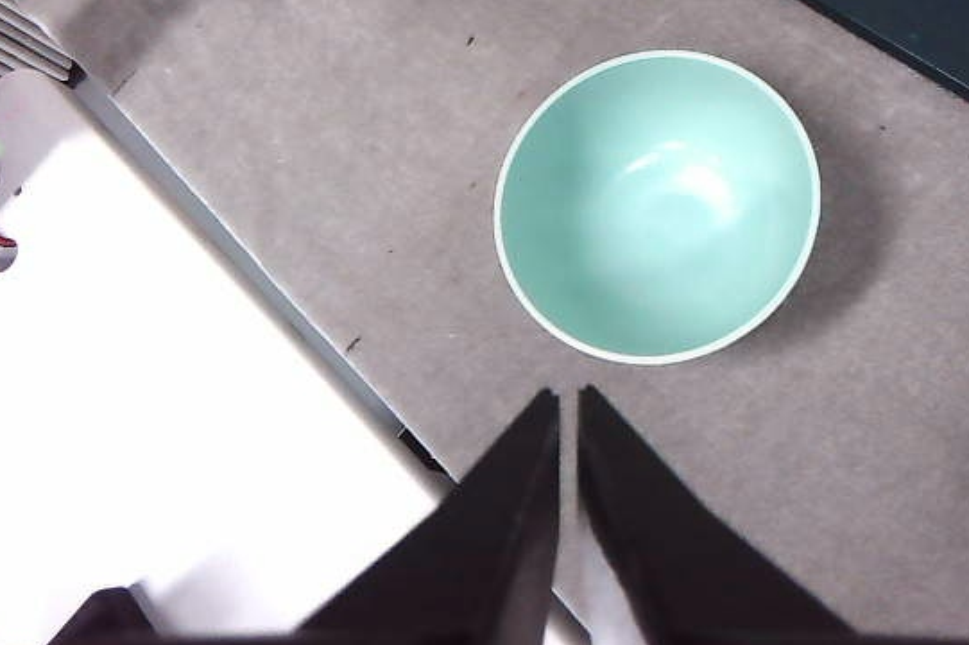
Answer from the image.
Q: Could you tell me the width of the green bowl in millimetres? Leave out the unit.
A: 116
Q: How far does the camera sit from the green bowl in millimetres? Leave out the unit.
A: 345
